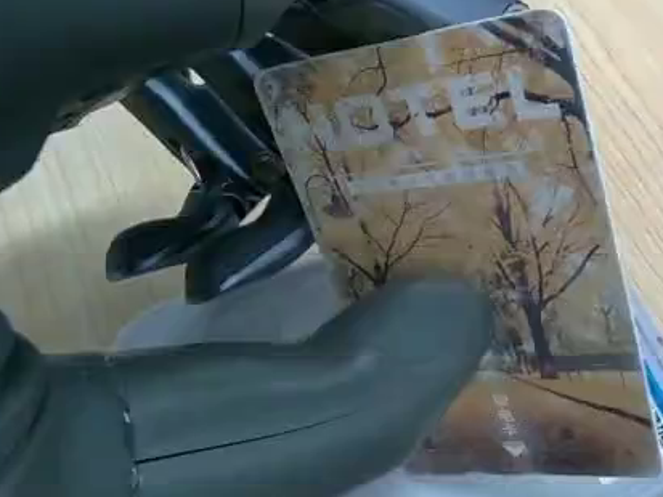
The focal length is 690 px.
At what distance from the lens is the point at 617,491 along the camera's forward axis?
15.0cm

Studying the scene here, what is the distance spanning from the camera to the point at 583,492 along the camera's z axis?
150 millimetres

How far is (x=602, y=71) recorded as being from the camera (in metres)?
0.240

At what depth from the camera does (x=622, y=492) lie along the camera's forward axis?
15.0 cm

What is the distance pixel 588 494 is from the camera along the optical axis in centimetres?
15.0

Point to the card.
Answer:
[474, 250]
